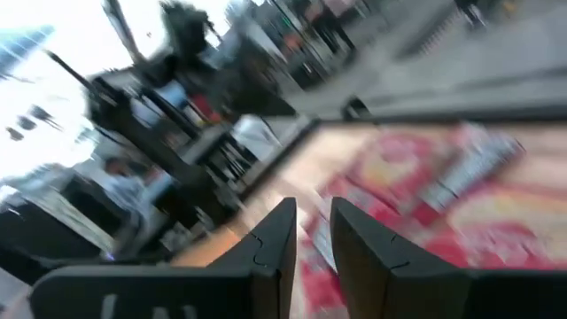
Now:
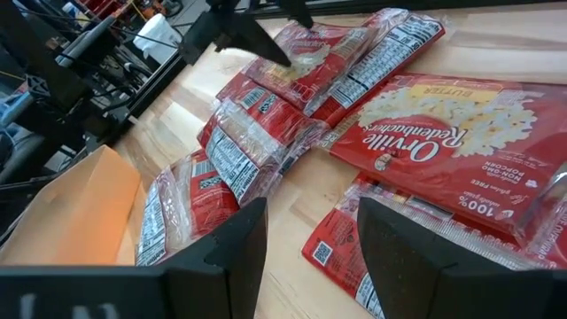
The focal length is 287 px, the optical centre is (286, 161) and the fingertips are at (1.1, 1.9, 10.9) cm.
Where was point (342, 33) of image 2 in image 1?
[428, 147]
